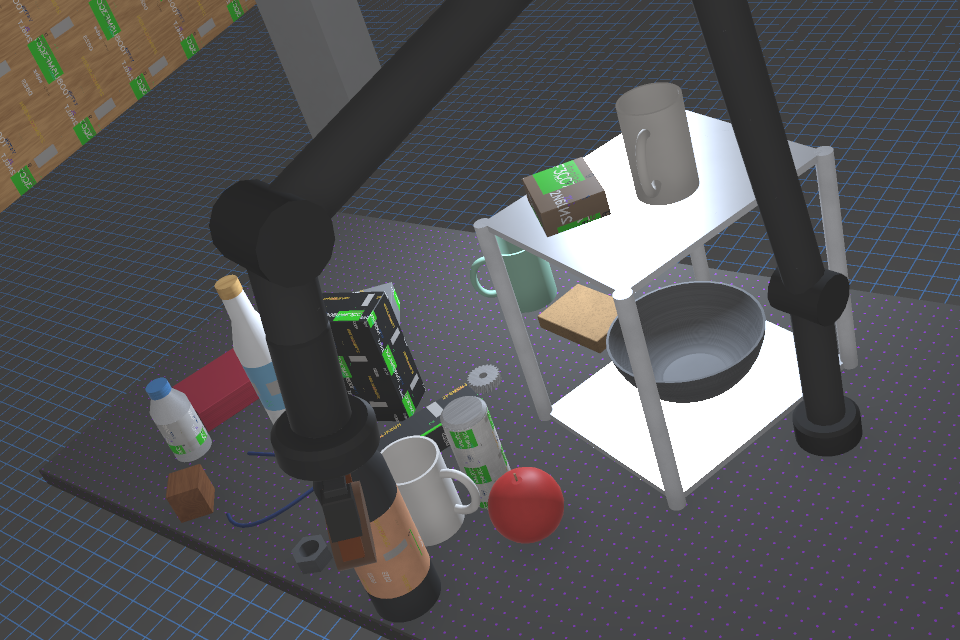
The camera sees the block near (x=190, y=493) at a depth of 4.6 feet.
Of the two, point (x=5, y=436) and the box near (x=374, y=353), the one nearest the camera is the box near (x=374, y=353).
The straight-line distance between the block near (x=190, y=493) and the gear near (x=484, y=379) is 1.3 feet.
